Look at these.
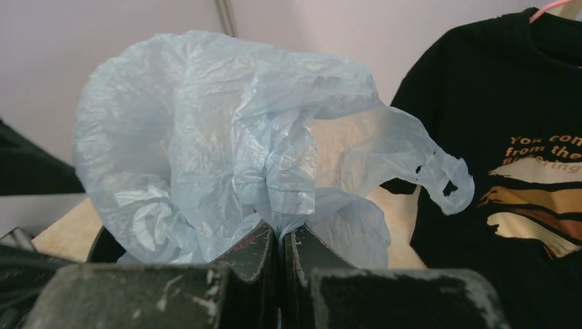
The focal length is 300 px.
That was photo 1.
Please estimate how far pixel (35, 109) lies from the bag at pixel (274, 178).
Around 723 millimeters.

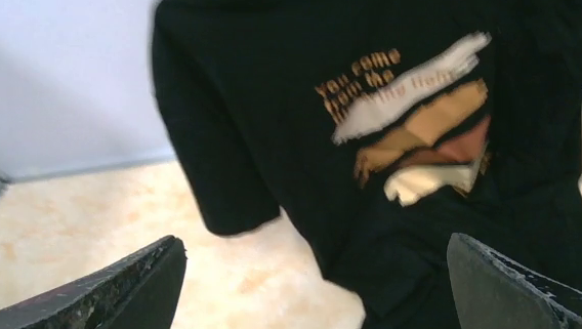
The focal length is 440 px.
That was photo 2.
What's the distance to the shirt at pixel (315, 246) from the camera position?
I'd estimate 535 millimeters.

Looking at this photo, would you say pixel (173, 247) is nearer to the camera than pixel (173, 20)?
Yes

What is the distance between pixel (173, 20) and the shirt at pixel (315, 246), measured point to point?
It comes to 301 millimeters.

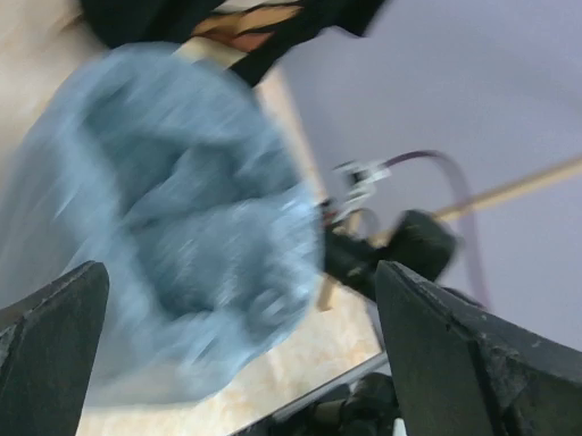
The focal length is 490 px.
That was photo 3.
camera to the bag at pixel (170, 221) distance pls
About 403 millimeters from the camera.

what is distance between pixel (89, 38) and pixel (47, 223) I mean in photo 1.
About 453 millimeters, straight-line.

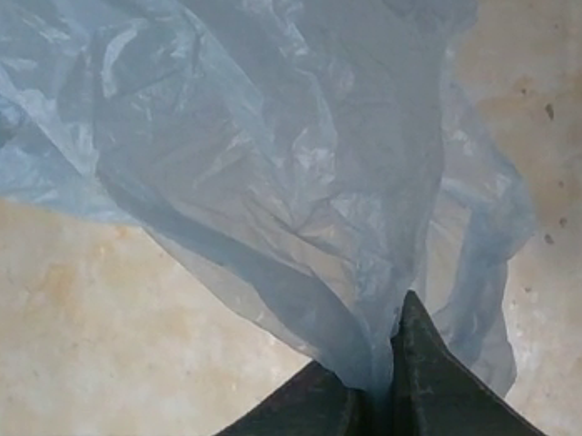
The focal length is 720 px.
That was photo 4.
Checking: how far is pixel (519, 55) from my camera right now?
It's 230 millimeters away.

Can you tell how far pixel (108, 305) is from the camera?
Depth: 327 millimeters.

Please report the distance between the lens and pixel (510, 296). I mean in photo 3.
Approximately 869 millimeters.

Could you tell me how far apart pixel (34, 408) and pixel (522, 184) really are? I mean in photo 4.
Approximately 250 millimeters.

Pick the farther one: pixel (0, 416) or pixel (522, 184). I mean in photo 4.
Pixel (0, 416) is further away.

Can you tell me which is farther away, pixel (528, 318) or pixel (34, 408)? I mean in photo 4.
It's pixel (34, 408).

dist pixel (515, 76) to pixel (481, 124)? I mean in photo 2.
Straight line: 61 millimeters.

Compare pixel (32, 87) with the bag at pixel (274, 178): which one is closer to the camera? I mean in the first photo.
That would be the bag at pixel (274, 178).

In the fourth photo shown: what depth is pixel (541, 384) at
Looks like 236 millimeters.

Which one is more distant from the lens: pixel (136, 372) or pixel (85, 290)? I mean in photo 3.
Looks like pixel (136, 372).

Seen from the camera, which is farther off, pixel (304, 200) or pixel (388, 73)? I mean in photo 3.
pixel (388, 73)

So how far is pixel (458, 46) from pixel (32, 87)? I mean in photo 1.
They're about 740 millimeters apart.

